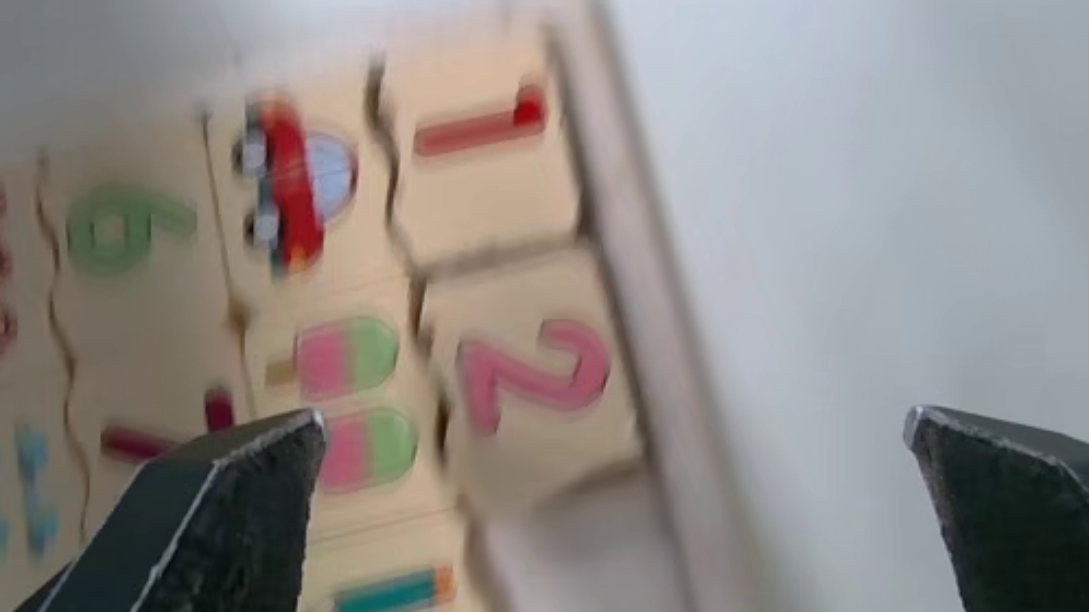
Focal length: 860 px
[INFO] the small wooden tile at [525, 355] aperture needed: 26 mm
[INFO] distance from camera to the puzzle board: 133 mm
